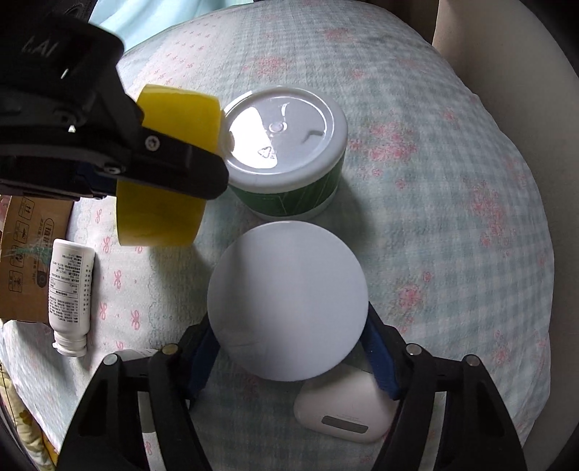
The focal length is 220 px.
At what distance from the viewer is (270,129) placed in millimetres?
94

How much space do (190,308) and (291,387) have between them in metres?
0.081

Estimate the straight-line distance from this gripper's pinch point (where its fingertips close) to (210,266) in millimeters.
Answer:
59

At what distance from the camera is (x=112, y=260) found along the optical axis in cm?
14.8

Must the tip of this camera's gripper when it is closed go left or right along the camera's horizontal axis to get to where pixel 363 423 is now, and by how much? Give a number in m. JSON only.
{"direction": "right", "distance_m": 0.037}

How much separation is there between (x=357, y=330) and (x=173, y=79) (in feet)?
1.069

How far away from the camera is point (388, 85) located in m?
0.152

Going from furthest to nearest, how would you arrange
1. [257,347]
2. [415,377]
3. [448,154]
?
[448,154]
[257,347]
[415,377]

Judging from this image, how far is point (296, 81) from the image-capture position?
0.163 metres

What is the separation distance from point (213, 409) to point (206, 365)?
6.7 cm

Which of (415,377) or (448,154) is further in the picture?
(448,154)

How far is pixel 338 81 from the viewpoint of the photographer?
0.159m

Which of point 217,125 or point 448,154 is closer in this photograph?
point 217,125

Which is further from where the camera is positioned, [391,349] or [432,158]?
[432,158]

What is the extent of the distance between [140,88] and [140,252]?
10.53 inches

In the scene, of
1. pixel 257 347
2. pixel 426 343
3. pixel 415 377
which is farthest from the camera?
pixel 426 343

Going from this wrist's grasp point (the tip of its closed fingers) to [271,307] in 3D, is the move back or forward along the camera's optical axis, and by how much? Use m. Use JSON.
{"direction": "back", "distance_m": 0.043}

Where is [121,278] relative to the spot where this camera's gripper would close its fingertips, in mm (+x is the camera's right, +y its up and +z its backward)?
(-140, 12, -14)

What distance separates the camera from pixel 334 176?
100 millimetres

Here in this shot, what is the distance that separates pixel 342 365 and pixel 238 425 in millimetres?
82

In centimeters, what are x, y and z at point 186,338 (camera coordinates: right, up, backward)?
(-4.5, -3.9, -8.2)

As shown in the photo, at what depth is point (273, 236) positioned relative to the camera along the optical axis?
0.094 metres

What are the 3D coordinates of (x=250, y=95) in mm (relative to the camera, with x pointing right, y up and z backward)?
(-22, 83, -98)

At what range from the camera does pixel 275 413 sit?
108mm

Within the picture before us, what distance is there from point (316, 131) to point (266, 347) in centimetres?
9.6

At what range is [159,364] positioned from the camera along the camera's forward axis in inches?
2.48

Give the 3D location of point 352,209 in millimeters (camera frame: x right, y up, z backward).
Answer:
(38, 24, -131)
